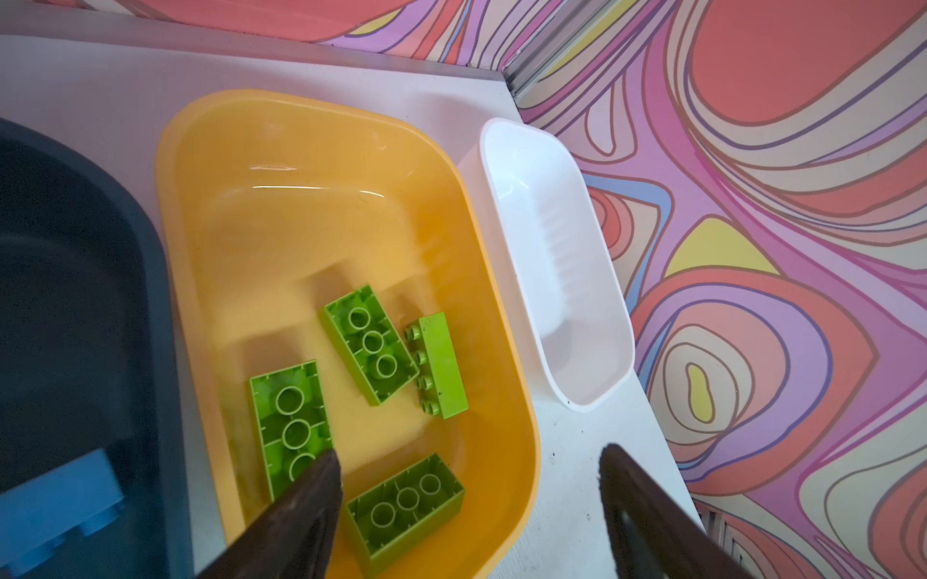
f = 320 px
What's the left-right separation from the fingertips to the yellow-orange rounded plastic tub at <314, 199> in cm? Number only. Count left as positive.
Answer: +10
How far ahead of the fingertips is the lime green lego at <397, 513>, measured along the gripper's pointing direction in cm? Number only.
Answer: 5
Would the yellow-orange rounded plastic tub remain out ahead of the end effector after it moves 35 centimetres forward?
Answer: No
how far sideways is the lime green lego at <397, 513> from the tool tip
Report lengths in cm. Number only. Positive means left.
Answer: +4
